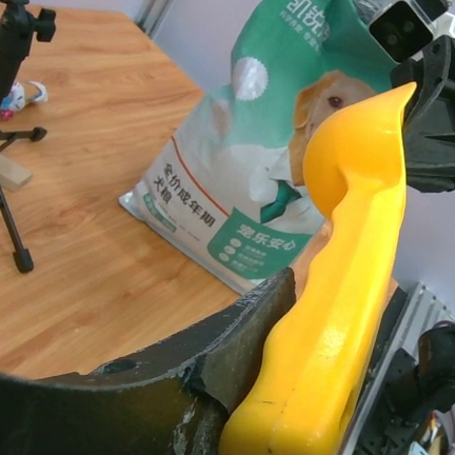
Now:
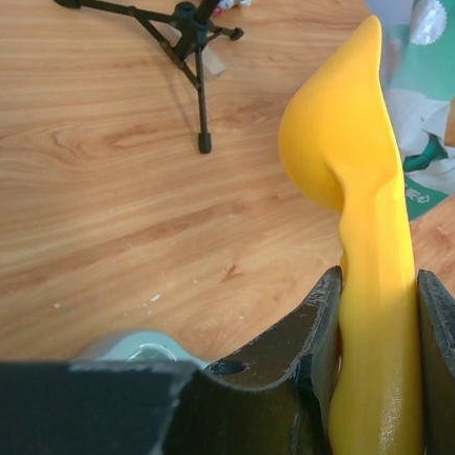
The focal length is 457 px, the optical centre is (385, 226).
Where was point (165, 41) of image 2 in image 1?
out of view
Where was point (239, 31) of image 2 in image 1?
[40, 130]
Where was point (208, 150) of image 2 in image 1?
[29, 267]
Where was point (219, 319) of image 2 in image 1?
hidden
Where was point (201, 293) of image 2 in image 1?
hidden
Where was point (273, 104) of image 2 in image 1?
[101, 198]
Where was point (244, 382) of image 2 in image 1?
on the gripper
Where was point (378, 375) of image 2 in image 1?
moved
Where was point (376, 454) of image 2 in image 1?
moved
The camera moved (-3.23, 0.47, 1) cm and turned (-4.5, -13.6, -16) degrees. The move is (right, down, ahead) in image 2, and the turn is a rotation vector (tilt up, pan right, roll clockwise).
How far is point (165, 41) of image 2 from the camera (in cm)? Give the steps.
In image 1: out of view, so can't triangulate
Depth by eye ≈ 47.4 cm
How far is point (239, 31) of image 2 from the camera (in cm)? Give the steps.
In image 1: (40, 130)
Lens distortion: too large to triangulate
Depth by eye ≈ 56.0 cm
